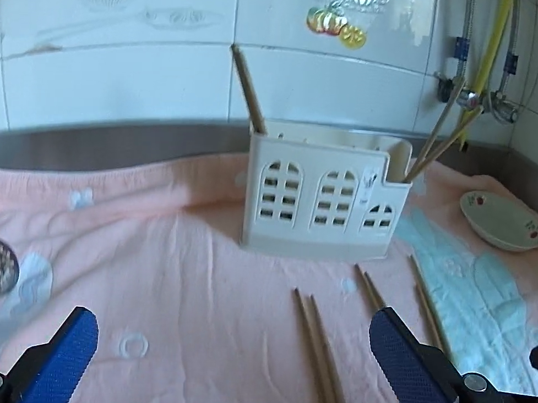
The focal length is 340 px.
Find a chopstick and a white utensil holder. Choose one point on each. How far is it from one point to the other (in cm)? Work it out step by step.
Chopstick: at (240, 64), depth ≈ 27.9 cm
White utensil holder: at (326, 193), depth ≈ 35.5 cm
Offset across the image ≈ 14.4 cm
Depth offset = 35.5 - 27.9 = 7.6 cm
Total distance = sqrt(offset across the image^2 + depth offset^2) = sqrt(14.4^2 + 7.6^2) = 16.3 cm
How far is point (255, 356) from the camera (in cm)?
27.5
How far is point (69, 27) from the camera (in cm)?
35.8
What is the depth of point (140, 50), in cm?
39.7
